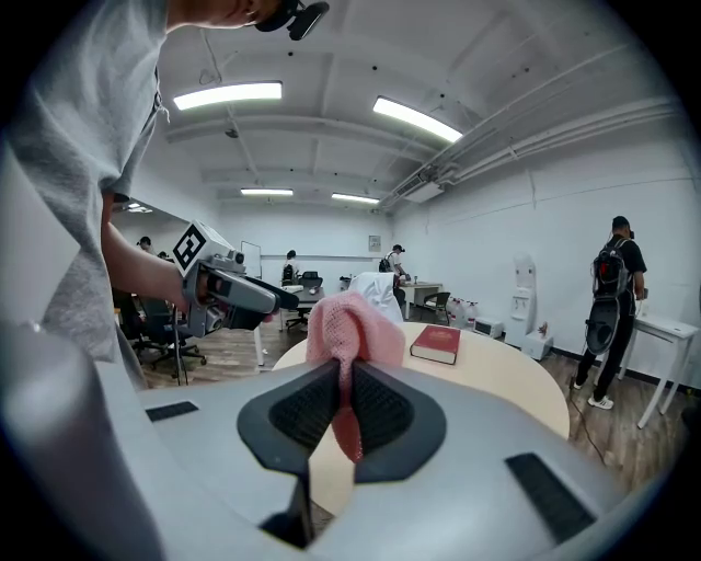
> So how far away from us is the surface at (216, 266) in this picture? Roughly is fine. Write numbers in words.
eighteen centimetres
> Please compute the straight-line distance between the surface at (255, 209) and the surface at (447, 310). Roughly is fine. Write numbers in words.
five hundred sixty-seven centimetres
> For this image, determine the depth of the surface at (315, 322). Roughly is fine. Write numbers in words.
twelve centimetres
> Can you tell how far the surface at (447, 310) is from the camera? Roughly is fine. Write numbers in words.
two hundred ninety-seven centimetres
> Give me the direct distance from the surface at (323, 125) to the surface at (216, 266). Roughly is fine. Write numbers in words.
three hundred thirty-seven centimetres
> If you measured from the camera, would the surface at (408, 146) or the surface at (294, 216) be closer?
the surface at (408, 146)
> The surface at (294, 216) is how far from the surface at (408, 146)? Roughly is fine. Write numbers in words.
three hundred sixty-two centimetres
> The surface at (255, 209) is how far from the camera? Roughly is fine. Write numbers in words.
four hundred forty centimetres
